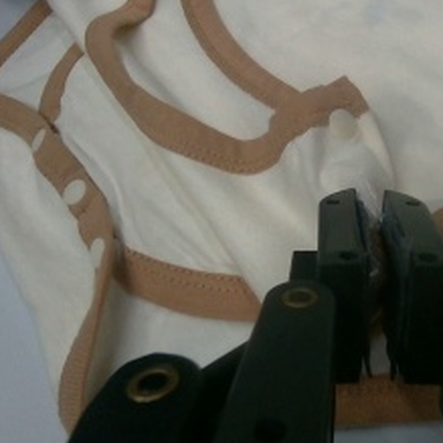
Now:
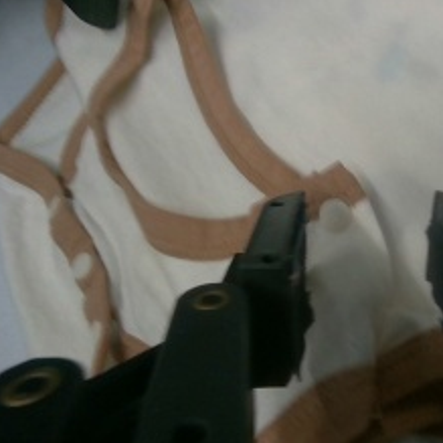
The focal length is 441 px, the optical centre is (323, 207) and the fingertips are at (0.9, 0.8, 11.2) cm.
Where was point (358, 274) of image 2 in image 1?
[367, 172]
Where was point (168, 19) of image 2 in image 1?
out of view
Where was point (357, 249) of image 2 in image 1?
[364, 155]
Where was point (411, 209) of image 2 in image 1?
[408, 124]
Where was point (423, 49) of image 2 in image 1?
out of view
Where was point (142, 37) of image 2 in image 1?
out of view
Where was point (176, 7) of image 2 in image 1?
out of view
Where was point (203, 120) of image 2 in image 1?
[207, 56]
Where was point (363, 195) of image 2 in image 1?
[366, 108]
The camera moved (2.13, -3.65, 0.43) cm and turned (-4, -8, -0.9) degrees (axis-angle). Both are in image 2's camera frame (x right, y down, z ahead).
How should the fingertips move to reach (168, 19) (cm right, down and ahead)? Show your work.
In image 1: out of view, so can't triangulate
Depth by eye: about 18.4 cm
Right of the camera = (x - centre x) * depth / focal length = (168 - 323) * 18.4 / 441 = -6.5 cm
Down from the camera = (y - centre y) * depth / focal length = (19 - 207) * 18.4 / 441 = -7.8 cm
Offset = (right, down, depth) - fingertips = (-6.5, -7.8, 18.4) - (0.9, 0.8, 11.2) = (-7.4, -8.6, 7.2) cm
Would closing now pinch that exact spot? no
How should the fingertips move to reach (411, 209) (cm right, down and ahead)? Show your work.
In image 1: (408, 124)
Lens distortion: small
With the camera's turn undone = (408, 124) rotated by (4, 8, 0.9) degrees = (478, 90)
Shift in y = 90 - 209 = -119 px
Pixels from centre = 90 - 207 = -117 px
Depth = (focal length * move down - pixels from centre * move ahead) / shift = (441 * (-3.65) - (-117) * 0.43) / (-119) = (-1609.65 - (-50.31)) / (-119) = -1559.34 / (-119) = 13.1 cm
Right of the camera = (x - centre x) * depth / focal length = (411 - 323) * 13.1 / 441 = 2.6 cm
Down from the camera = (y - centre y) * depth / focal length = (209 - 207) * 13.1 / 441 = 0.1 cm
Offset = (right, down, depth) - fingertips = (2.6, 0.1, 13.1) - (0.9, 0.8, 11.2) = (1.7, -0.7, 1.9) cm
Would closing now pinch that exact spot? no
